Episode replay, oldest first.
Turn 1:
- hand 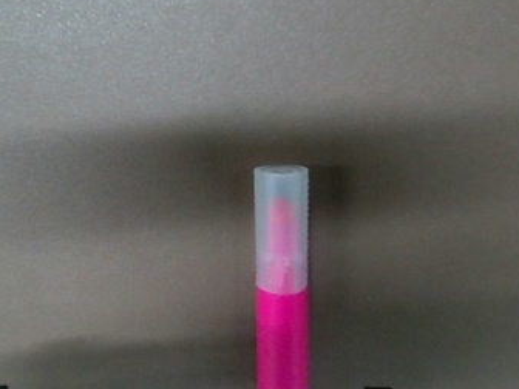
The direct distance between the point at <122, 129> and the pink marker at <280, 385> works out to 9 cm.
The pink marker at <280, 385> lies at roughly 18 cm from the camera.
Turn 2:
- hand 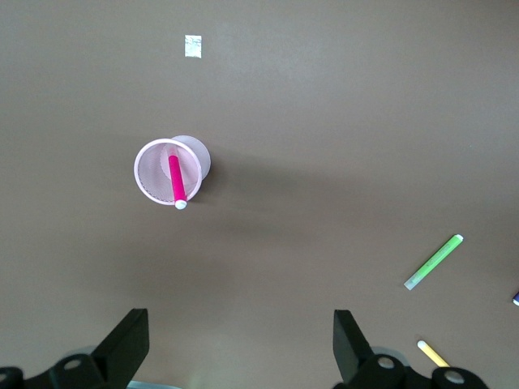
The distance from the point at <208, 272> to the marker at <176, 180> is 21 cm.
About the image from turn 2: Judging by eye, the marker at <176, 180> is 43 cm from the camera.
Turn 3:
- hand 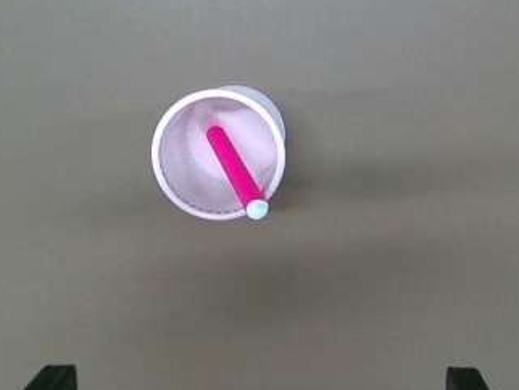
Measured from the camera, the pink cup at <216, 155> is 47 cm away.
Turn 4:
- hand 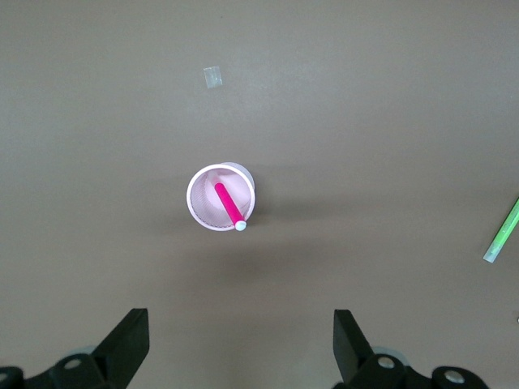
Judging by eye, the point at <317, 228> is 52 cm from the camera.
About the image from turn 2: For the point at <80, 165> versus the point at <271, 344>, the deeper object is the point at <271, 344>.
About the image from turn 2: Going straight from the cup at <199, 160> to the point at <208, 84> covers 12 cm.
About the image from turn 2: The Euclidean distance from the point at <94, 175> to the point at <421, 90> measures 54 cm.
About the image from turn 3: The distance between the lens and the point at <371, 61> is 49 cm.
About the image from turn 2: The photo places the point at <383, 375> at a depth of 10 cm.
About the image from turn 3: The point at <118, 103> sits 52 cm from the camera.
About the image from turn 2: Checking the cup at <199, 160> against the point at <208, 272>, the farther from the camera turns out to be the point at <208, 272>.
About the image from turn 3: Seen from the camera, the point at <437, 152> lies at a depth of 51 cm.
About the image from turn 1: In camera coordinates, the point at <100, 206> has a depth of 17 cm.
